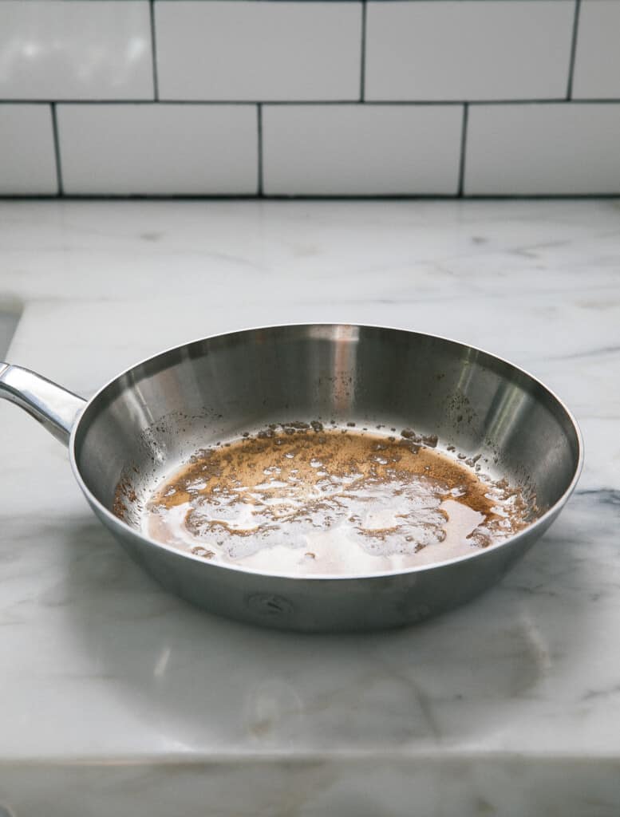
Query: What is the true 3D distance from the white subway tile at (x=362, y=148) to the pan rim at (x=330, y=578)? Use cm.
Result: 63.3
Query: Which sits closer to the camera, the pan rim or the white subway tile at (x=362, y=148), in this frame?
Result: pan rim
Query: Taking depth into account, what's the distance between pixel (x=353, y=405) and pixel (x=251, y=480)? Use cm.
Result: 10.0
Query: Does pixel (x=353, y=405) sit beyond the 200cm mark from the camera?
Result: no
Query: what is distance of pixel (x=251, y=480) to the camera
Use cm.
Result: 76.3
Query: How far from pixel (x=518, y=438) is pixel (x=123, y=109)? Use cm.
Result: 53.1
Query: Need depth of pixel (x=518, y=438) from the camera. Use cm.
Result: 76.8
Query: I want to know how far pixel (x=123, y=109) is from the camera. Use cm.
Result: 115.1
